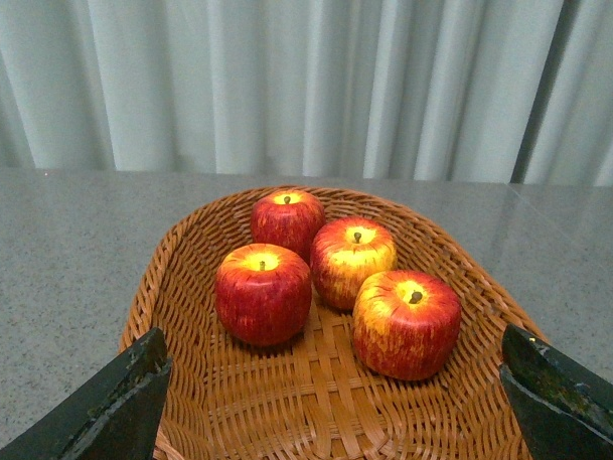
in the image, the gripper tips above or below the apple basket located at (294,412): above
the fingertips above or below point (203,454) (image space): above
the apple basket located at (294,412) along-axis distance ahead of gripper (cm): 8.7
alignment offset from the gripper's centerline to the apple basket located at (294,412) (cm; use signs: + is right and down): (-0.6, 14.4)
